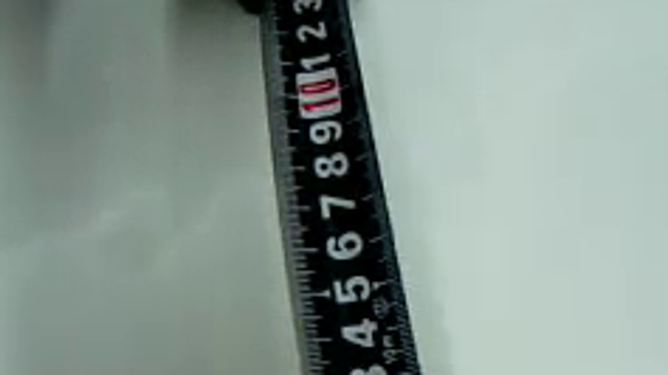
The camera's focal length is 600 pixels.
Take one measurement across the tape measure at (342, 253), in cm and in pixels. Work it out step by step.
Physical size ≈ 2.3 cm
Opposite edges: (287, 265), (392, 243)
Size in the image = √((392 - 287)² + (265 - 243)²) = 107 px
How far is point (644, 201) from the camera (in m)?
0.145
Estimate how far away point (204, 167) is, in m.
0.151
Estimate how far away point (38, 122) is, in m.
0.158
